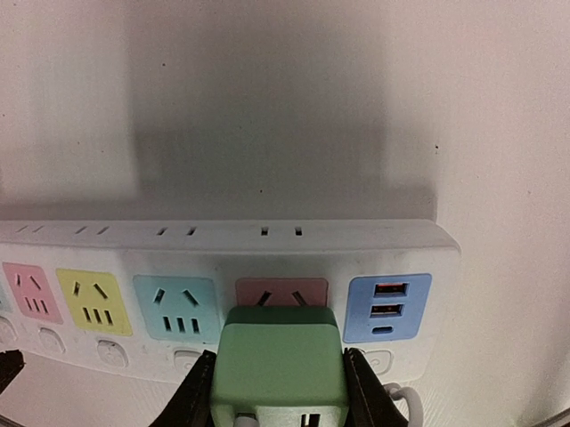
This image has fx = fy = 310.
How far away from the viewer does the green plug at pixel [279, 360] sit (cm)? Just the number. 8.3
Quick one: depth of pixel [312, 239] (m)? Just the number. 0.110
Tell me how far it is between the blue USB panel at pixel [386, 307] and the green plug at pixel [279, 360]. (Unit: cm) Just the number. 5.3
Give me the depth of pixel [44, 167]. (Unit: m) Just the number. 0.120
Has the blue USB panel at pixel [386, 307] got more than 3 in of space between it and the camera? Yes
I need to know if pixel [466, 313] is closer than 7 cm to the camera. No
